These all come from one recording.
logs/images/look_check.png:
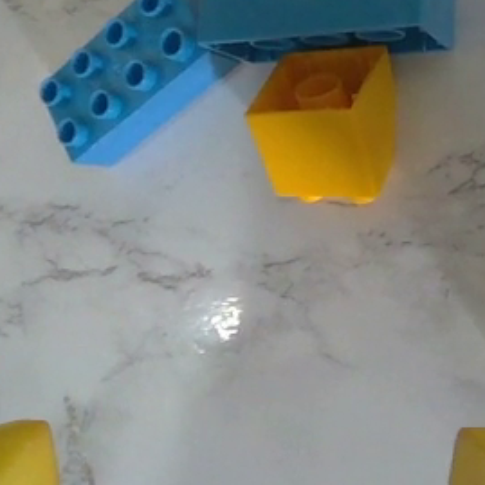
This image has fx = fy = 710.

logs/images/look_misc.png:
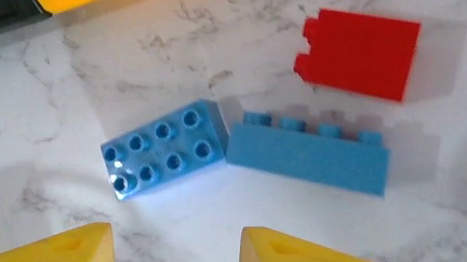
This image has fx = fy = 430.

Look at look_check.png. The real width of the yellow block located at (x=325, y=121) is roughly 4.1 cm.
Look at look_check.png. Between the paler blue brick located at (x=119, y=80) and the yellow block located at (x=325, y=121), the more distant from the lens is the paler blue brick.
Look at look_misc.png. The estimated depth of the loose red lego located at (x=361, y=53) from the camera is 16.7 cm.
